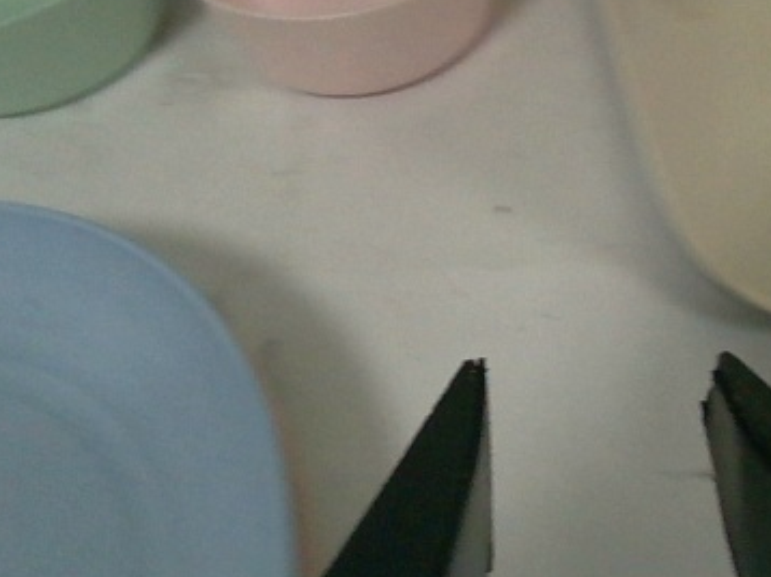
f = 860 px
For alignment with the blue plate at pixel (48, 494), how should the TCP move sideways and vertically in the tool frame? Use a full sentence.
Aiming the tool tip at the blue plate without moving forward requires 0.120 meters to the left and 0.105 meters down.

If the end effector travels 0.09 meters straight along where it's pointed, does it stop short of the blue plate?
no

